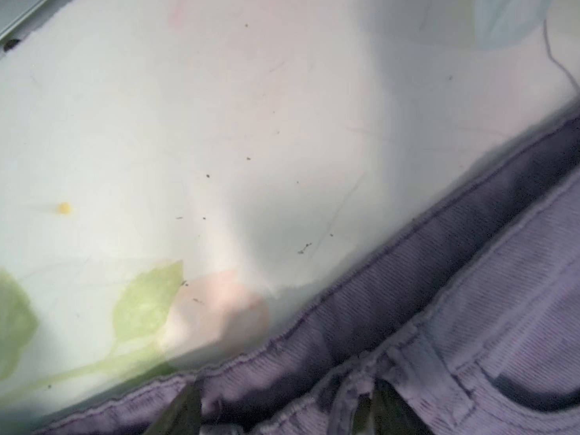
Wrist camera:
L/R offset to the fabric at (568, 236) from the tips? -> 11.0 cm right.
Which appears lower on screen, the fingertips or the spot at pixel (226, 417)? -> The spot at pixel (226, 417).
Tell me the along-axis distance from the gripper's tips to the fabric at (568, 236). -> 2.8 cm.
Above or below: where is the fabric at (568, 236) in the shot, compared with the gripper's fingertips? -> Above.
